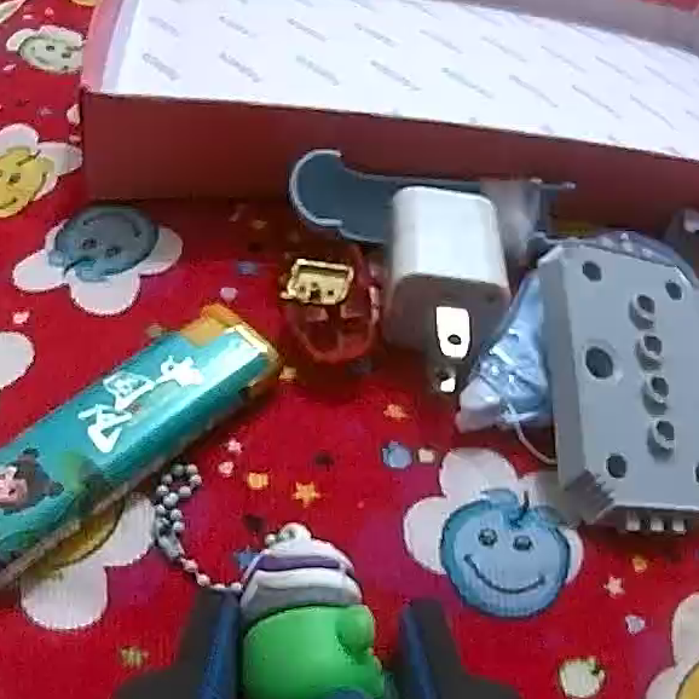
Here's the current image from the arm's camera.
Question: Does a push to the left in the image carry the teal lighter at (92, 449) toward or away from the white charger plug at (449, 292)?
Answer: away from

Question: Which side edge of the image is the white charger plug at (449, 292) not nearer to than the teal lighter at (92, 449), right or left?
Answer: left

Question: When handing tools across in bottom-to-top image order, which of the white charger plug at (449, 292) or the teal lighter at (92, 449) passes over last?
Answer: the white charger plug

